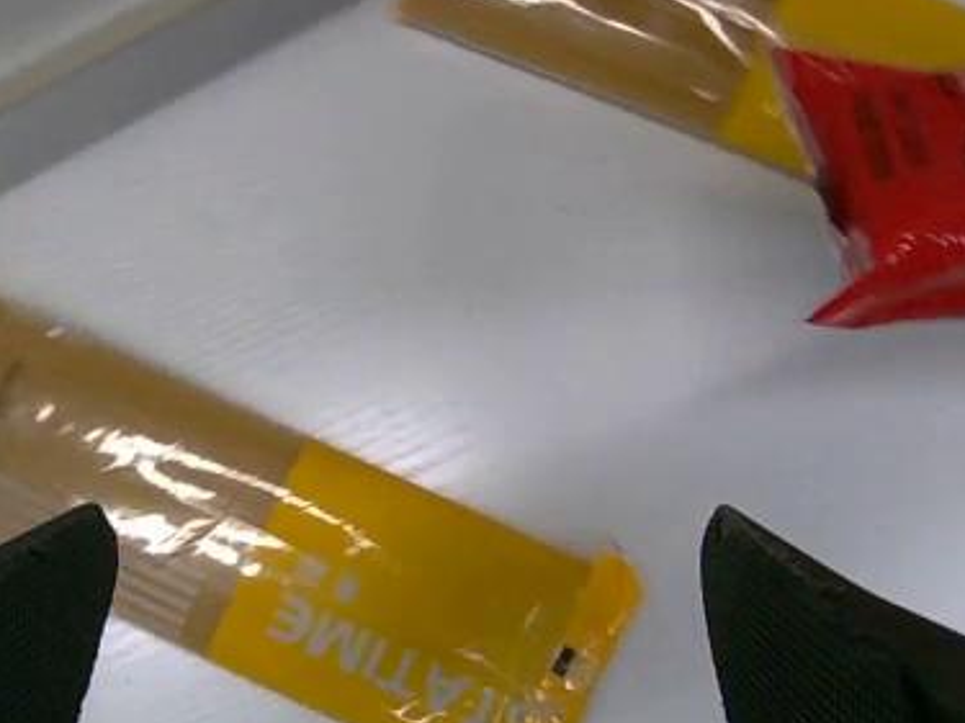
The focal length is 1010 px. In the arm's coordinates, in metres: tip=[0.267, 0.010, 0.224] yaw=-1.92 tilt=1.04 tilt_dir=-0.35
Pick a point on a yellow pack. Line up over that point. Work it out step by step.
Yellow pack: at (186, 492)
Where the gripper would land: (416, 549)
Offset right in the image ≈ -0.077 m
Offset up in the image ≈ 0.018 m
Image right, in the arm's axes = (cos(yaw), sin(yaw)) = (cos(-1.92), sin(-1.92)) = (-0.342, -0.940)
Image up, in the arm's axes = (-sin(yaw), cos(yaw)) = (0.940, -0.342)
Move = offset right · image right + offset up · image up = -0.077 · (-0.342, -0.940) + 0.018 · (0.940, -0.342) = (0.043, 0.066) m
New position = tip + move = (0.267, 0.010) + (0.043, 0.066) = (0.310, 0.076) m
Distance to move = √(0.043² + 0.066²) = 0.079 m
Lined up before the move (within 0.02 m)? 0.079 ≥ 0.02, so no
